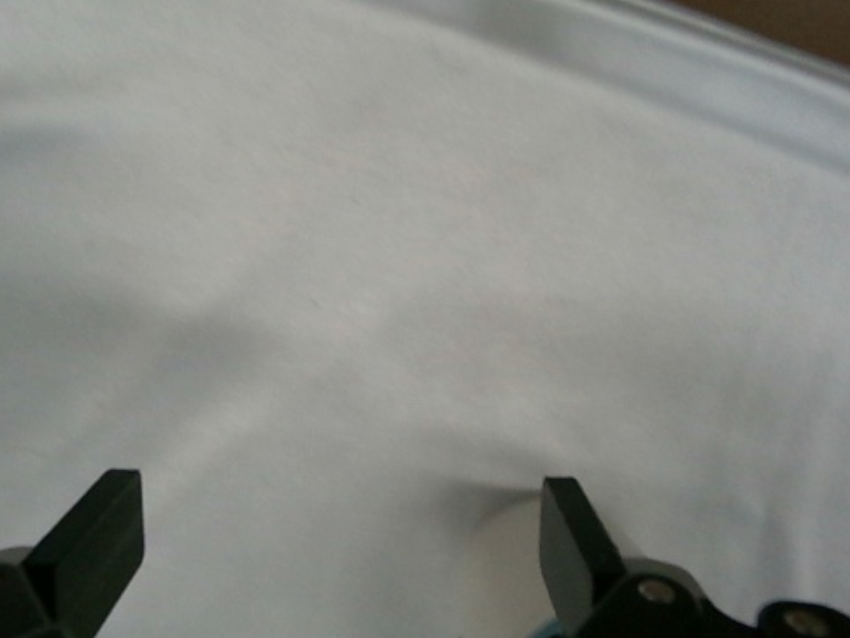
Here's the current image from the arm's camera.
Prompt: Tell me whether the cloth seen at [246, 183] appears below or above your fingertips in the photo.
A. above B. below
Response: A

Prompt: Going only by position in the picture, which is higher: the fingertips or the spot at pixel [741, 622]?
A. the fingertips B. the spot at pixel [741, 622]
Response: A

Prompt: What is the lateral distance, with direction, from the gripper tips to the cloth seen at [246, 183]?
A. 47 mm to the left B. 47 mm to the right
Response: A

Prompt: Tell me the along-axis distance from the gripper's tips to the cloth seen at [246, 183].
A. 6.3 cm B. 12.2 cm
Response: B

